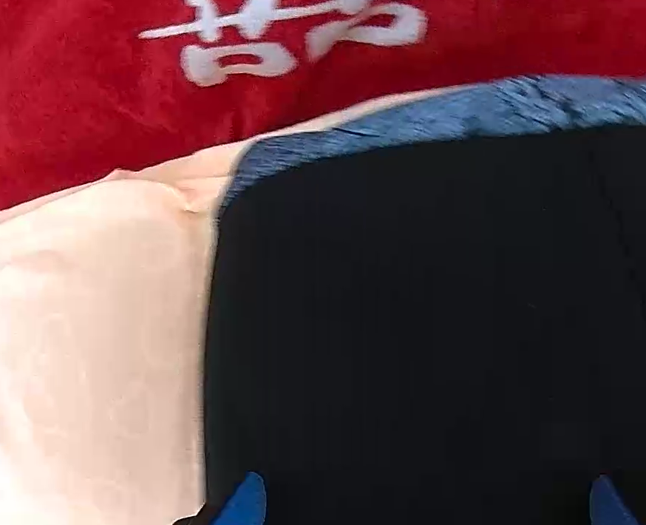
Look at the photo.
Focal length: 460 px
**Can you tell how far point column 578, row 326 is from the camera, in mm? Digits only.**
117

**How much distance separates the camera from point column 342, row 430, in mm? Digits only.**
124

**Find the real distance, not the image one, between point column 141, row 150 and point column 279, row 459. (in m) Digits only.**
0.243

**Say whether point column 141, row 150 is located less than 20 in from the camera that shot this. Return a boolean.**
True

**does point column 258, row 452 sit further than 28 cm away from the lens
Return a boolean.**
False

